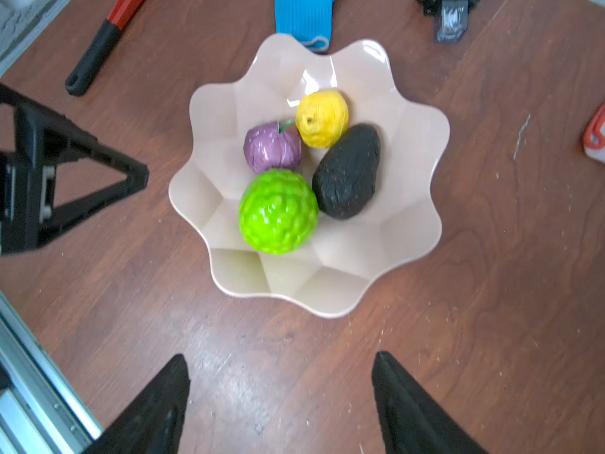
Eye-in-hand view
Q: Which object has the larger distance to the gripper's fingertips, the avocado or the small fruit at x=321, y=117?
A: The small fruit.
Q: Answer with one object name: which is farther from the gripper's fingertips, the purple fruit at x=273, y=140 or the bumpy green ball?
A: The purple fruit.
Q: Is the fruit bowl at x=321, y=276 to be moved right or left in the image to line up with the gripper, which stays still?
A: Left.
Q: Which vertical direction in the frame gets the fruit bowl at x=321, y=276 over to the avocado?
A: Up.
